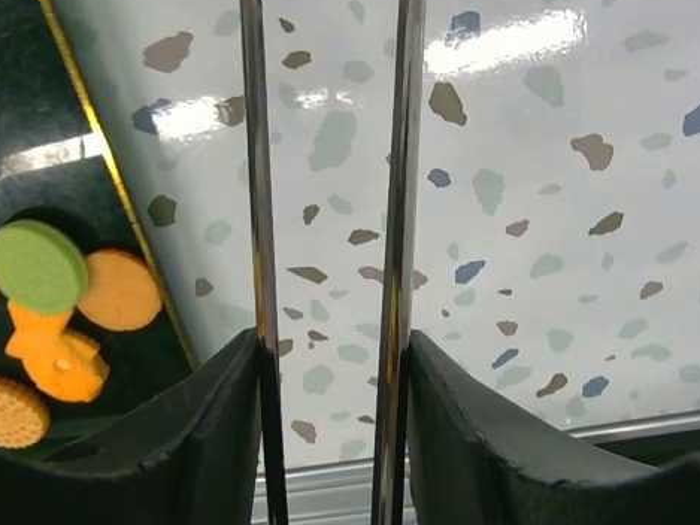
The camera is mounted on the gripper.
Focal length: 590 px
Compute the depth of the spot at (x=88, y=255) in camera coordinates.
I'd say 250 mm.
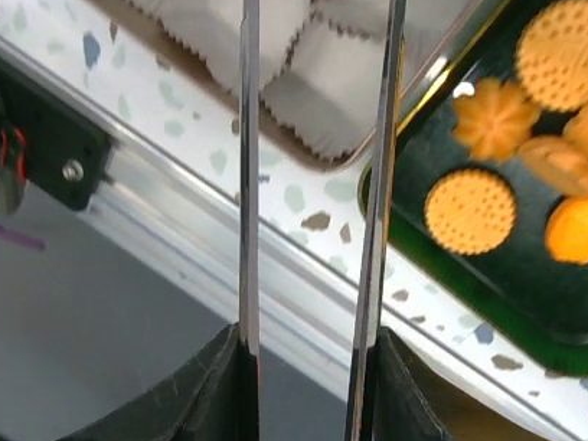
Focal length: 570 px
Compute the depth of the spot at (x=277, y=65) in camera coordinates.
I'd say 292 mm.
